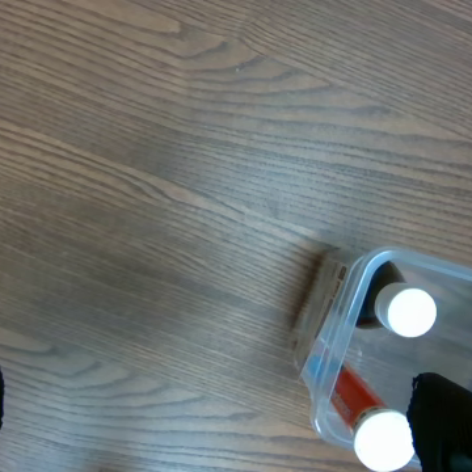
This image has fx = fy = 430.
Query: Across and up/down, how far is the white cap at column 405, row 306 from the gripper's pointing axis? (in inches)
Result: 4.6 inches to the right / 2.9 inches down
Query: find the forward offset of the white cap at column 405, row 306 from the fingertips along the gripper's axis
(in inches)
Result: 5.3 inches
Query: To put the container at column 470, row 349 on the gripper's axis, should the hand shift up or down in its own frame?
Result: down
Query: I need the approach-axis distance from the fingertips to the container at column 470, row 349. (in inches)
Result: 8.8 inches
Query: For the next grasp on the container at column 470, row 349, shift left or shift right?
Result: right
